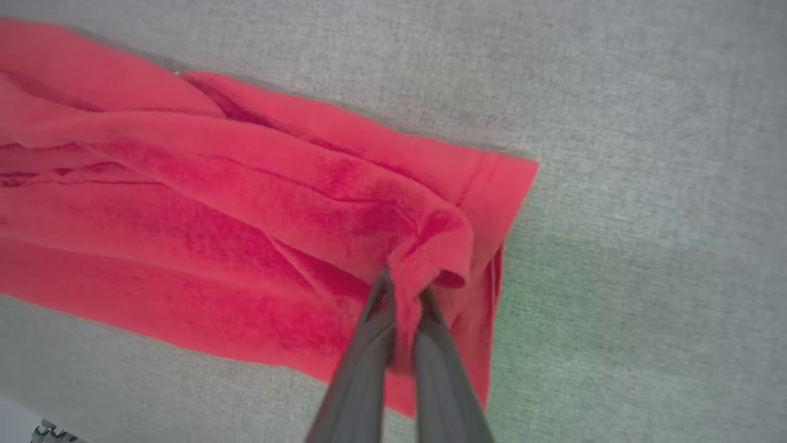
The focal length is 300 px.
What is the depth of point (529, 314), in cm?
11.8
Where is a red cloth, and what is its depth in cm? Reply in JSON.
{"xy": [214, 203], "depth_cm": 12.2}
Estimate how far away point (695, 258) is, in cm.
10.7
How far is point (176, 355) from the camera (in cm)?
15.3
